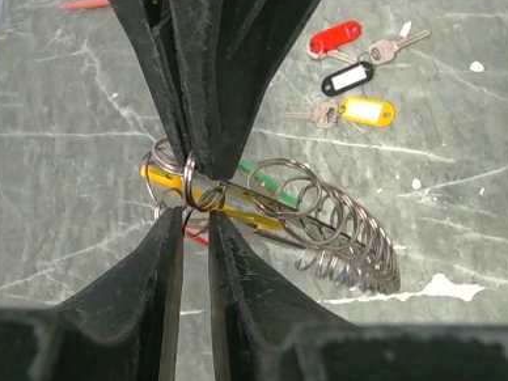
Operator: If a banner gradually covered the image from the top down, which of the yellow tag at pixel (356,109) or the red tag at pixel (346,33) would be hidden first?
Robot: The red tag.
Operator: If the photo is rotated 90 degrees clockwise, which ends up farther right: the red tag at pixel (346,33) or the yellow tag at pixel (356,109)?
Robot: The red tag.
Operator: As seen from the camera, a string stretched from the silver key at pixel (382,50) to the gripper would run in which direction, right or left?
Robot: Left.
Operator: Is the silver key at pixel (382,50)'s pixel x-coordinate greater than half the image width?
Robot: Yes.
